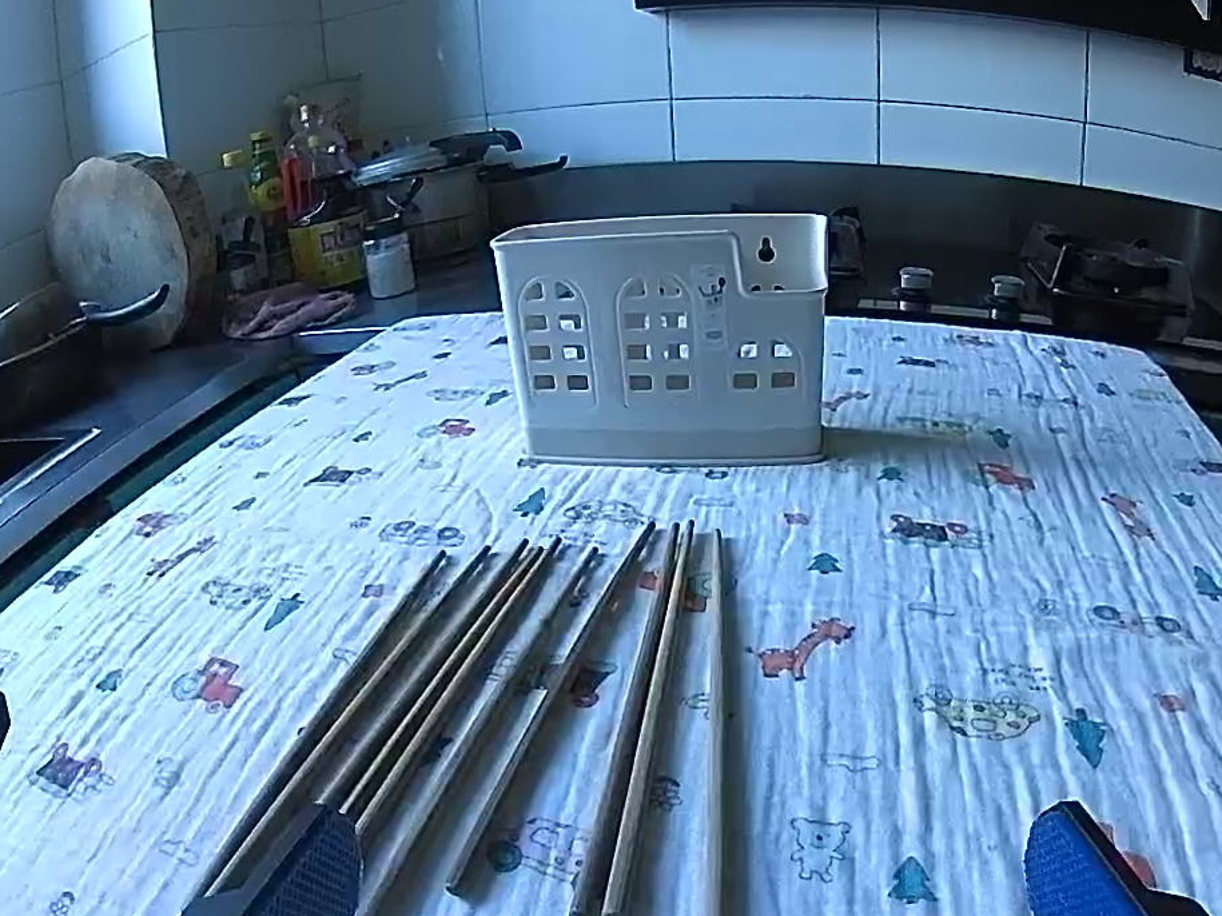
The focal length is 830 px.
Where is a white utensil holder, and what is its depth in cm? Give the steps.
Pixel: (661, 338)
Opposite edges: (509, 342), (821, 338)
Size in pixels = √((821 - 509)² + (342 - 338)²) = 312 px
Physical size ≈ 18.7 cm
Distance from the camera = focal length · physical size / size in pixels = 830 · 18.7 / 312 = 49.7 cm
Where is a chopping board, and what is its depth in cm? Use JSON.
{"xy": [127, 218], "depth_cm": 82.4}
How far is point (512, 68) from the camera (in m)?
1.169
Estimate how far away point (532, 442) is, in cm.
51.5
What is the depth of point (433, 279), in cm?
107.4
